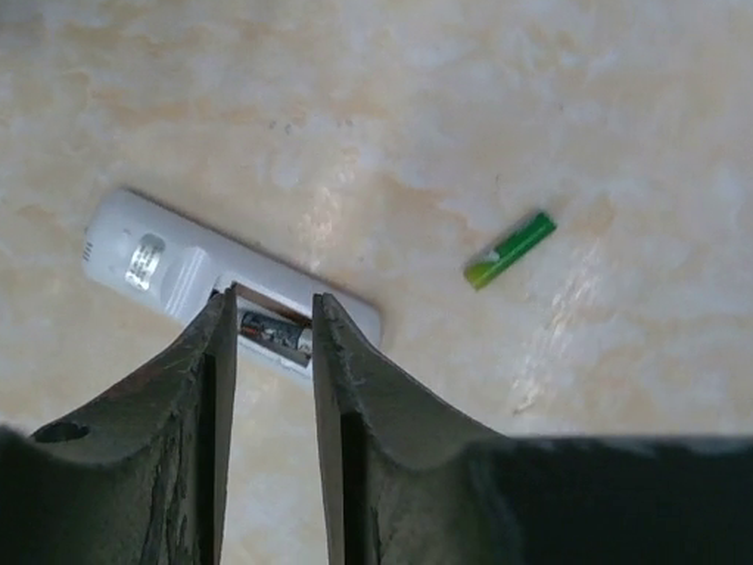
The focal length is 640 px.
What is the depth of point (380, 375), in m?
0.096
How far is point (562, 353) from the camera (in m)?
0.276
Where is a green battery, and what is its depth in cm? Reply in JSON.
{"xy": [535, 229], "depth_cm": 26.5}
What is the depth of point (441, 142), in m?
0.279
